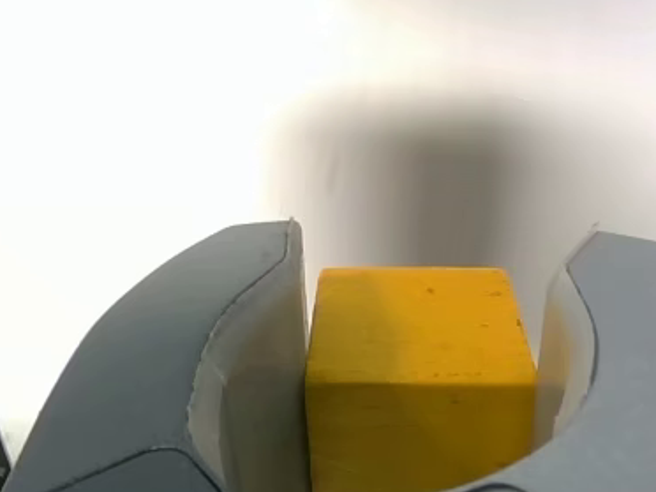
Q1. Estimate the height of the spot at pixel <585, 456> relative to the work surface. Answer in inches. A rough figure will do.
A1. 7 inches

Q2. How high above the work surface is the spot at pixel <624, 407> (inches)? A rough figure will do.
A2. 7 inches

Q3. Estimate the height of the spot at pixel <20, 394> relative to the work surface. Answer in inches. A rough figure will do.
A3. 0 inches

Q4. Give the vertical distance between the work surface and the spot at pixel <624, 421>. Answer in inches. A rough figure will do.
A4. 7 inches

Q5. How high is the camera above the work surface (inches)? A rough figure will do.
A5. 9 inches

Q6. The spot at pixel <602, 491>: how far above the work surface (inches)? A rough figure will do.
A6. 7 inches

